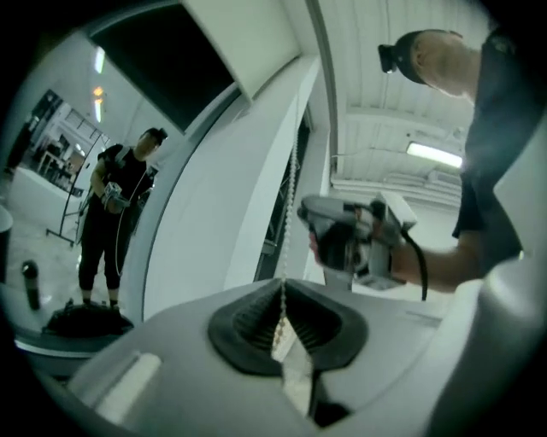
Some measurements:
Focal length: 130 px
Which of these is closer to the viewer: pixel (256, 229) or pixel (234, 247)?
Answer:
Pixel (234, 247)
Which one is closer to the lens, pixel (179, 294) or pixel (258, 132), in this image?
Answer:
Pixel (179, 294)
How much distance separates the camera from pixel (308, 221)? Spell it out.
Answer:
Twenty centimetres
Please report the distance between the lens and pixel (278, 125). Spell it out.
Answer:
Twenty-eight centimetres
